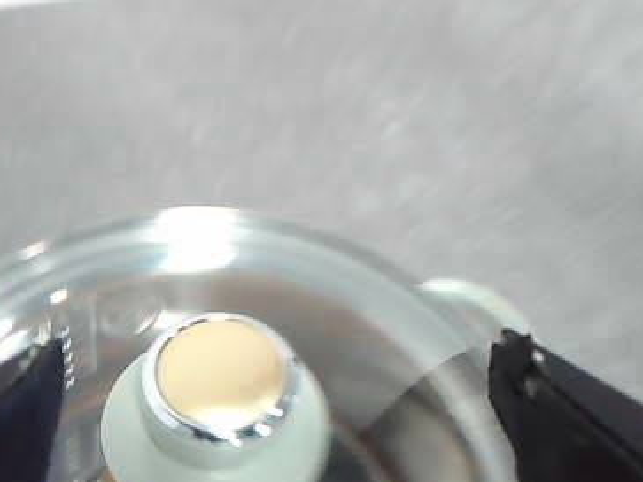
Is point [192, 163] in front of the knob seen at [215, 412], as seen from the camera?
no
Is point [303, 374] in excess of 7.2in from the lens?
yes
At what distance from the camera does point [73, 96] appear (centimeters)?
I'd estimate 61.5cm.
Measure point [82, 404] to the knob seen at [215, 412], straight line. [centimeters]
About 13.6cm.
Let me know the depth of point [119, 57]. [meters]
Its depth is about 0.657m.
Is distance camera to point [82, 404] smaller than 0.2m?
no
